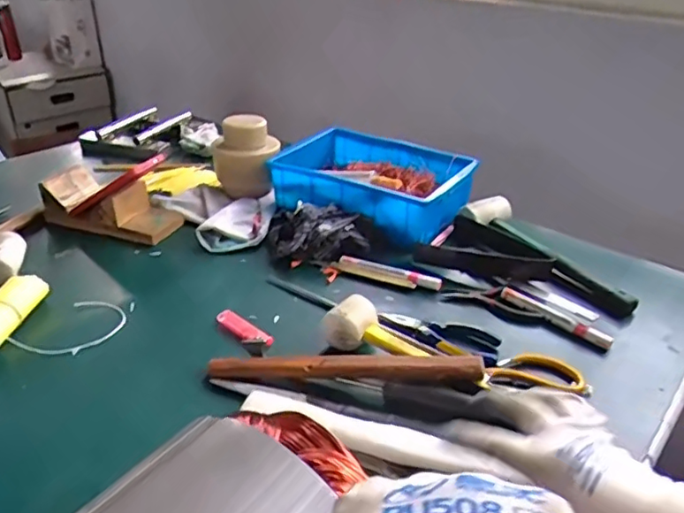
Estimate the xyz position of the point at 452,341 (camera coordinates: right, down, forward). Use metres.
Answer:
(0.126, 0.098, 0.674)

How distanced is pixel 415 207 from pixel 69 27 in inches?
90.75

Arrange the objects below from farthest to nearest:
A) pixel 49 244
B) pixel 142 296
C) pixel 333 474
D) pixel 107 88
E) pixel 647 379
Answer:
pixel 107 88, pixel 49 244, pixel 142 296, pixel 647 379, pixel 333 474

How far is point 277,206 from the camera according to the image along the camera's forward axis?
37.82 inches

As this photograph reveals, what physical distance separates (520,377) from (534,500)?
0.47m

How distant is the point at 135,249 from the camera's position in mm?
865

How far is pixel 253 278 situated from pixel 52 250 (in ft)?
1.00

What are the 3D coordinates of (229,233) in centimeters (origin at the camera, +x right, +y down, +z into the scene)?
(-16.6, -3.4, 86.5)

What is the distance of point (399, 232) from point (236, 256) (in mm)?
237

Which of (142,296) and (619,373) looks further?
(142,296)

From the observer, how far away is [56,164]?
202.6cm

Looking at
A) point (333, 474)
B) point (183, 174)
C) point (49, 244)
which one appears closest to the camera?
point (333, 474)

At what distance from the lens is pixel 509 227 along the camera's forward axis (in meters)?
0.89

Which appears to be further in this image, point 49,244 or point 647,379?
point 49,244

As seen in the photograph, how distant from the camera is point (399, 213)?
850 millimetres

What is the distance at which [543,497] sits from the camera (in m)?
0.19

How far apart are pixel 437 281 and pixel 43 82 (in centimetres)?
228.3

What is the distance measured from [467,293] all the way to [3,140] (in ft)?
7.95

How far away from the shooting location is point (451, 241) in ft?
2.98

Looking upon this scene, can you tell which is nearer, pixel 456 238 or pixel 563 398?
pixel 563 398

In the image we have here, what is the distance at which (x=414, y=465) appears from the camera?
1.677 ft

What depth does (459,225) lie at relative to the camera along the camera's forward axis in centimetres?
90.4

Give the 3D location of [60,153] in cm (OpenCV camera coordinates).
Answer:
(-96.7, -35.4, 201.7)
